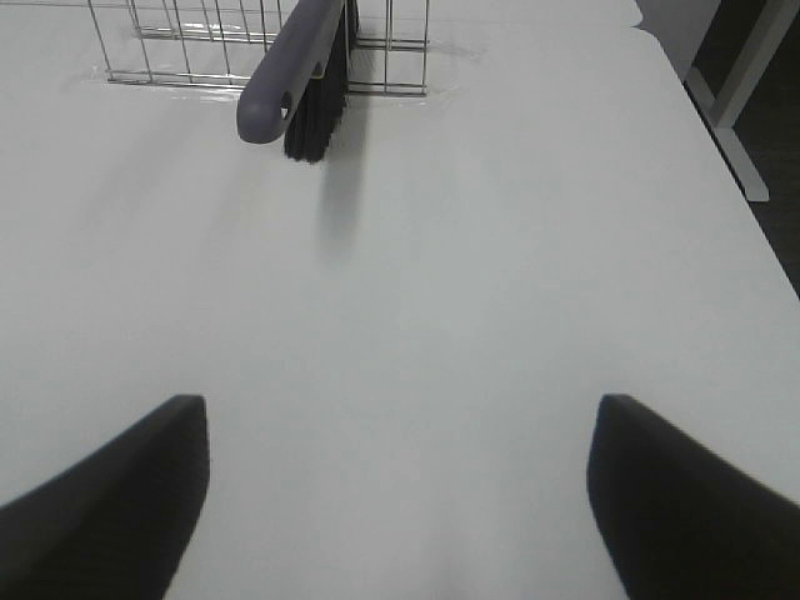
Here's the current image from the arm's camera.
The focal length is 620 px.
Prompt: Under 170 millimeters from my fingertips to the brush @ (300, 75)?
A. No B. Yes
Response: A. No

